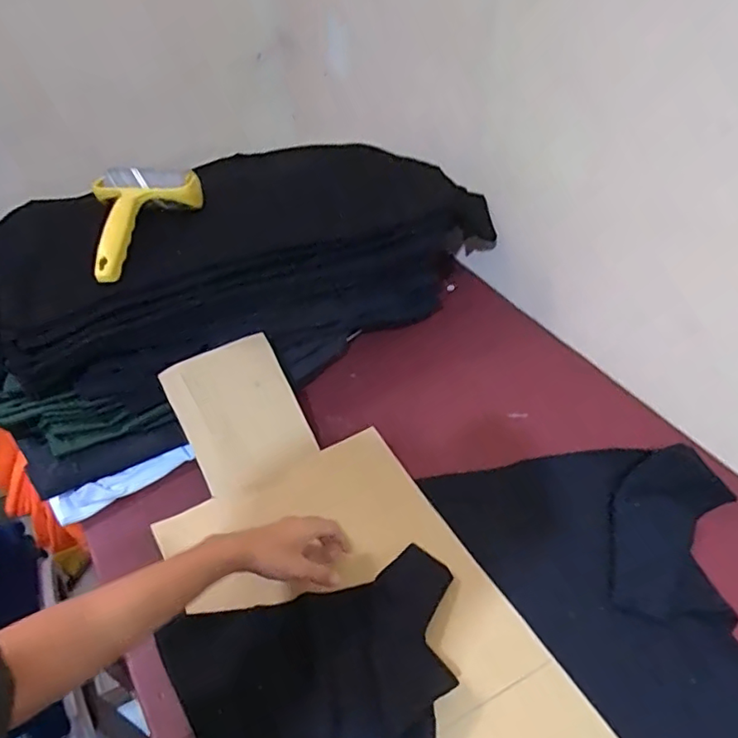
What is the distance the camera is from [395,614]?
49.4 centimetres

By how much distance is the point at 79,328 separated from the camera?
56.8 centimetres

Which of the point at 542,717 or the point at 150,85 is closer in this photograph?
the point at 542,717

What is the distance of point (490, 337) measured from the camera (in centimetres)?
83.3

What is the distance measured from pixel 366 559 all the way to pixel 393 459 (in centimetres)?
10.8

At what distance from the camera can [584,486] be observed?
60.0 centimetres

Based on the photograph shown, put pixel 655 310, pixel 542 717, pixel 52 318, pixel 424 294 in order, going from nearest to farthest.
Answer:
pixel 542 717 < pixel 52 318 < pixel 655 310 < pixel 424 294

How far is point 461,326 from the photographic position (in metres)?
0.862

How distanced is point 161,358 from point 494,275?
48.3 cm

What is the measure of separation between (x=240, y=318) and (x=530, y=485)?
0.364 metres

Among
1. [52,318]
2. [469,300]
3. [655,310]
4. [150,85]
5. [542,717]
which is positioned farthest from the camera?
[150,85]

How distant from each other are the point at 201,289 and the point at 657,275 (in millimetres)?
509

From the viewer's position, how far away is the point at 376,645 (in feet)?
1.564

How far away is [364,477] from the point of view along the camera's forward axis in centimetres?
58.5

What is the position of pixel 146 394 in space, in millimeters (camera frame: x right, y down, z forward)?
(-249, 30, 611)

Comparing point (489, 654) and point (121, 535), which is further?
point (121, 535)

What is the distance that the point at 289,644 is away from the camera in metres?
0.478

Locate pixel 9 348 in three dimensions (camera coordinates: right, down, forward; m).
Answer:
(-0.389, -0.021, 0.587)

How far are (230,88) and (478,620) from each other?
1.121 m

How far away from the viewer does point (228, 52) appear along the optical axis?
107.9 centimetres

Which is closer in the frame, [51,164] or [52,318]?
[52,318]

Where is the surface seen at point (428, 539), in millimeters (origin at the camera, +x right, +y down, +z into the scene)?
(57, 171, 551)

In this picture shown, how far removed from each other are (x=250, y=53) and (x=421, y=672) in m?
1.092
